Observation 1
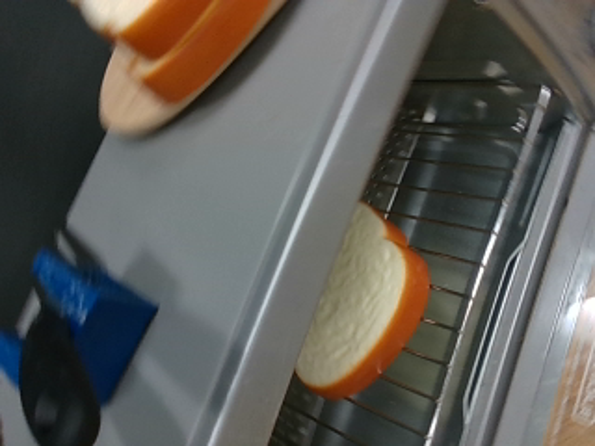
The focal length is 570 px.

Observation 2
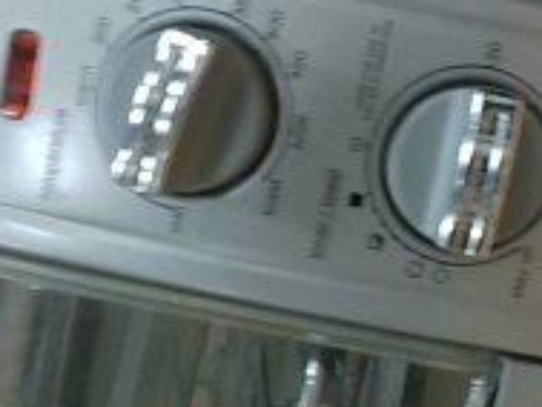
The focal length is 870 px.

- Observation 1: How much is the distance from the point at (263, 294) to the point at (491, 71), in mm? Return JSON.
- {"answer_mm": 199}
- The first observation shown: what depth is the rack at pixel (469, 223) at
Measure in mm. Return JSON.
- {"answer_mm": 383}
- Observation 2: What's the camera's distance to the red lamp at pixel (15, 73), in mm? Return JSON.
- {"answer_mm": 199}
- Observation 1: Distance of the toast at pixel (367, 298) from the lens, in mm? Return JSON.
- {"answer_mm": 303}
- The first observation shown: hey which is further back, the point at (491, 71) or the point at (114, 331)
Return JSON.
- {"answer": "point at (491, 71)"}
